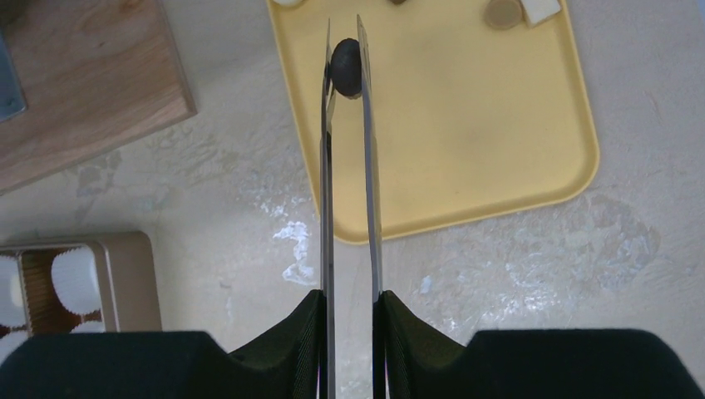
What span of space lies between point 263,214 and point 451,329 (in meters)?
0.19

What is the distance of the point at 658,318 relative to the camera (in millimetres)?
272

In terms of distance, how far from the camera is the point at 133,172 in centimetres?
35.6

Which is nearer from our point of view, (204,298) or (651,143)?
(651,143)

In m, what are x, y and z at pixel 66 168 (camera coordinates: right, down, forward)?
(-0.303, -0.037, 0.370)

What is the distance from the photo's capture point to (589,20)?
268mm

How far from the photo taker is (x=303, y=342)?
8.5 cm

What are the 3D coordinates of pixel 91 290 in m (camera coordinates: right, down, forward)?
(-0.258, 0.083, 0.343)

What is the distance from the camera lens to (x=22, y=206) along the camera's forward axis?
38.6 centimetres

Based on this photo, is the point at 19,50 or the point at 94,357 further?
the point at 19,50

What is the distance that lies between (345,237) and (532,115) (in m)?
0.18

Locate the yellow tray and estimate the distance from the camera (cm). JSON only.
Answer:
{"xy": [499, 150], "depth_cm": 28.5}

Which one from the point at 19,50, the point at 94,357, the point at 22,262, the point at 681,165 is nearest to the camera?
the point at 94,357

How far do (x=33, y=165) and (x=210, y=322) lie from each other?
9.59 inches

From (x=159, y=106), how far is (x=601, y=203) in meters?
0.39

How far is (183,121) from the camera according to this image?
34.1cm

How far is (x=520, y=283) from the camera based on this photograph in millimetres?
291

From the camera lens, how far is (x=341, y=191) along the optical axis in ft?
1.03

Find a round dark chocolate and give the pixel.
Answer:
(346, 68)
